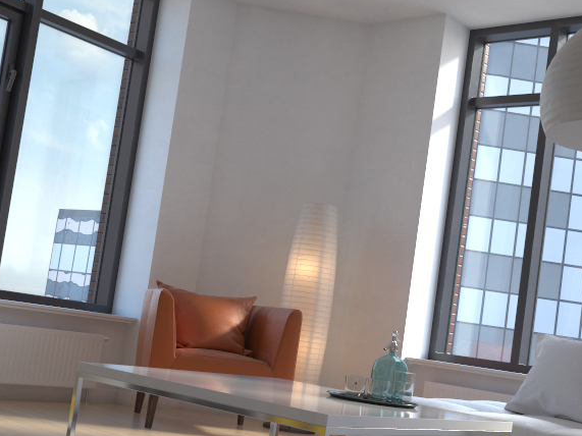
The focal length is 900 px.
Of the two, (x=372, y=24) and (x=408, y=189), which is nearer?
(x=408, y=189)

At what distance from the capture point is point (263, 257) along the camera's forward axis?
21.5 ft

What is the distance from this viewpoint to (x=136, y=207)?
6.37 metres

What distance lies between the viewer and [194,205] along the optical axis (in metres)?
6.45

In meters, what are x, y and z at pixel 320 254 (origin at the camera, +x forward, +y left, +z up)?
(6.08, -0.20, -0.24)

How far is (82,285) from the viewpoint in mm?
6279

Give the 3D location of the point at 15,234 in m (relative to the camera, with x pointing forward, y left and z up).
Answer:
(5.87, 1.80, -0.11)

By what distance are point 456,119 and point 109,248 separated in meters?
2.64

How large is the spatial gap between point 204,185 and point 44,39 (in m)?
1.48

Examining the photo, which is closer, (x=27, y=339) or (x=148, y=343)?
(x=148, y=343)

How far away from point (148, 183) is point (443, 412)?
3616mm

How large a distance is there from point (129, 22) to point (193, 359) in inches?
107

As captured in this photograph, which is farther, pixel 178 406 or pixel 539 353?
pixel 178 406

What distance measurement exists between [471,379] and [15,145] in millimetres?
3305

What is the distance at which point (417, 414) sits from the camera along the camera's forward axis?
289cm

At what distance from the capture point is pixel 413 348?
621 cm

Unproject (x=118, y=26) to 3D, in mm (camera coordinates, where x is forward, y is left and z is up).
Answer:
(6492, 1230, 1360)

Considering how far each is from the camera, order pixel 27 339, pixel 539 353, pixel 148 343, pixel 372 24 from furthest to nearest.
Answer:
pixel 372 24 → pixel 27 339 → pixel 148 343 → pixel 539 353

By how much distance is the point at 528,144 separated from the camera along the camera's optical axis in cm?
633

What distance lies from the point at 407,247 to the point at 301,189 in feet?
3.01

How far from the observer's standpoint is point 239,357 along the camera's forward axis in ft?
17.3

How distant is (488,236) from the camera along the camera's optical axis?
21.0 ft

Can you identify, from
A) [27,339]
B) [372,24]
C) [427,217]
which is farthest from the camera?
[372,24]
